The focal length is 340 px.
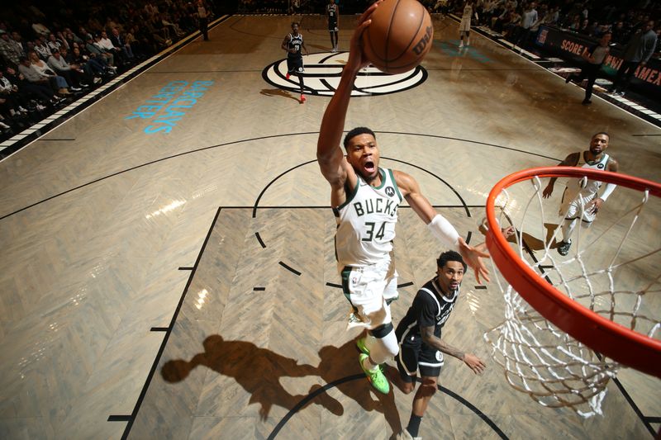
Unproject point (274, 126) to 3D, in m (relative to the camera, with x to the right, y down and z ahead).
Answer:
(-1.20, -2.00, 7.25)

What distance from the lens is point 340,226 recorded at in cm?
232

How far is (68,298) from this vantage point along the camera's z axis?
3746mm

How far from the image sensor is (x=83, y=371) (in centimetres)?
309

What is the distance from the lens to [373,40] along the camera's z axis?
172 centimetres

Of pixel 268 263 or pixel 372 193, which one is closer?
pixel 372 193

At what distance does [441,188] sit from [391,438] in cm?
368

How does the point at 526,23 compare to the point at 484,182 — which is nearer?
the point at 484,182

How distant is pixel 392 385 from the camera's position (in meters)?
2.88

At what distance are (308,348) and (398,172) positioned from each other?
72.0 inches

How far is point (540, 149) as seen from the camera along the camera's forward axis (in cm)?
634

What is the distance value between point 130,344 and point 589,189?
5190mm

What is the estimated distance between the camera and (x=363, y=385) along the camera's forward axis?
2.88 metres

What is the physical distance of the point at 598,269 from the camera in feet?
12.9

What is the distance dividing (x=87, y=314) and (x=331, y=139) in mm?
3409

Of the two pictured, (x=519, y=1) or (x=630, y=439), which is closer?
(x=630, y=439)

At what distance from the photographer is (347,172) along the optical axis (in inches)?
85.7

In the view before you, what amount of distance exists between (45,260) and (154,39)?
39.6 ft

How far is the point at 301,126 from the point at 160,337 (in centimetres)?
512

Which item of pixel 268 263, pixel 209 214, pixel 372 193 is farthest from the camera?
pixel 209 214

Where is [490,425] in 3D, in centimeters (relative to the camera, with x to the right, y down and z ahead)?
(123, 159, 261)

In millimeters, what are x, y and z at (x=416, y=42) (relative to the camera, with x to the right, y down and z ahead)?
(504, -1046, 1994)

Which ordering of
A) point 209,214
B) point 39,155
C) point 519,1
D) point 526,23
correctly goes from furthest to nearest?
point 519,1 > point 526,23 > point 39,155 > point 209,214
